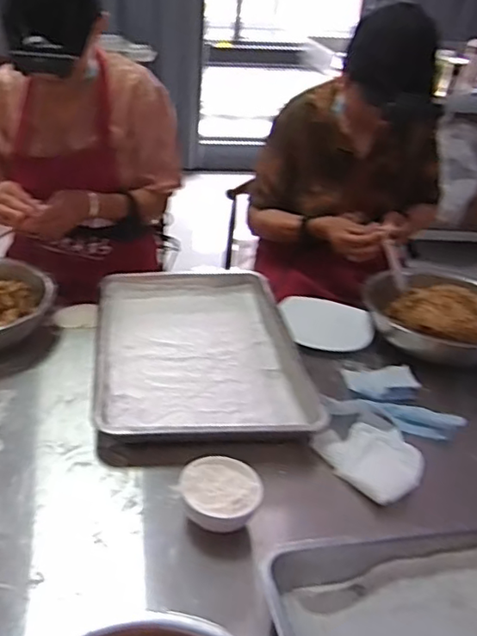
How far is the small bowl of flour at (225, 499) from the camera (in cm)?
70.4
